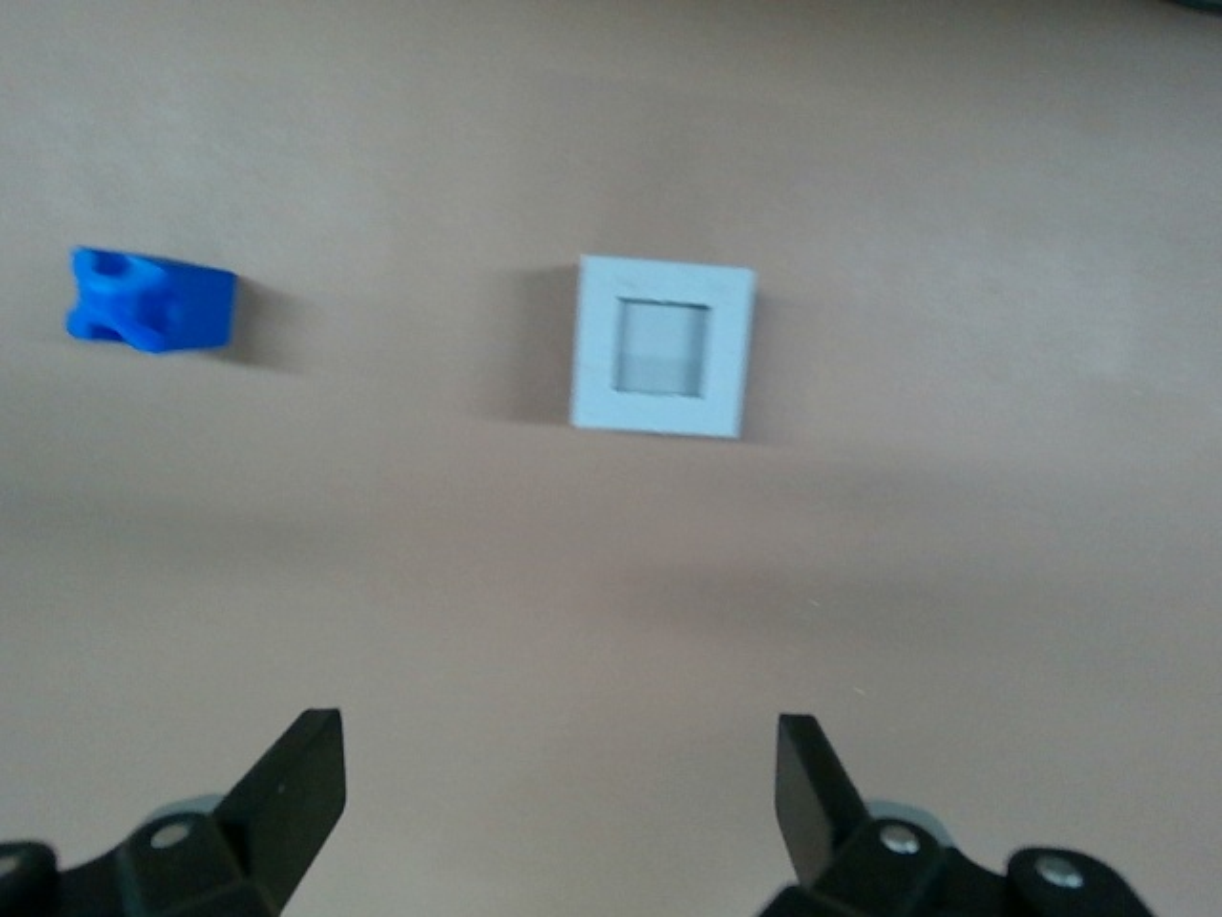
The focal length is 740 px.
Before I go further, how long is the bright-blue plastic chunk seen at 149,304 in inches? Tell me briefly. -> Roughly 3.2 inches.
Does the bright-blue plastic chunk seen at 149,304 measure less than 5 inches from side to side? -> yes
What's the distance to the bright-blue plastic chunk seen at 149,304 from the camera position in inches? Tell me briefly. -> That's 14.5 inches.
